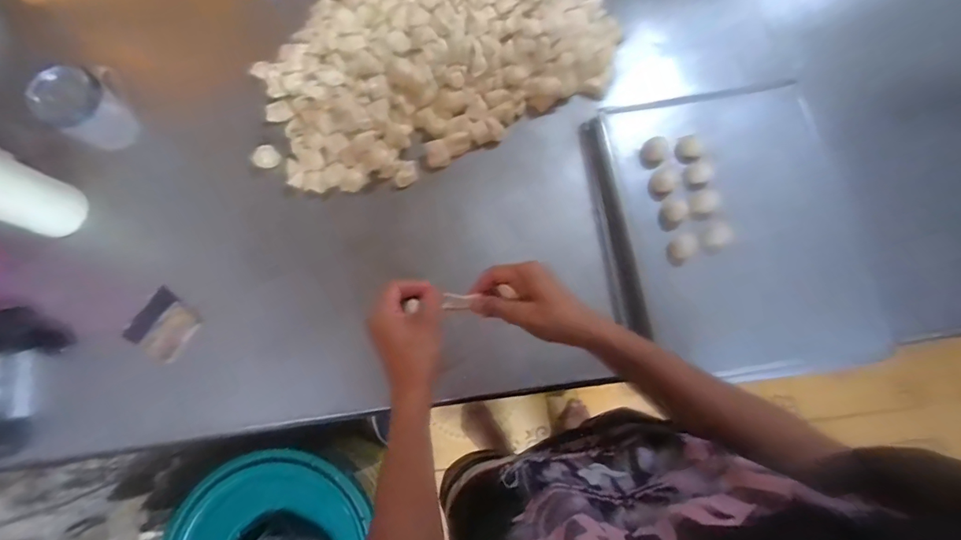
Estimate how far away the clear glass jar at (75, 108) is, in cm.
70.6
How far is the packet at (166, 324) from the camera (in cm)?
70.3
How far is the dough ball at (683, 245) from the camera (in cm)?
68.2
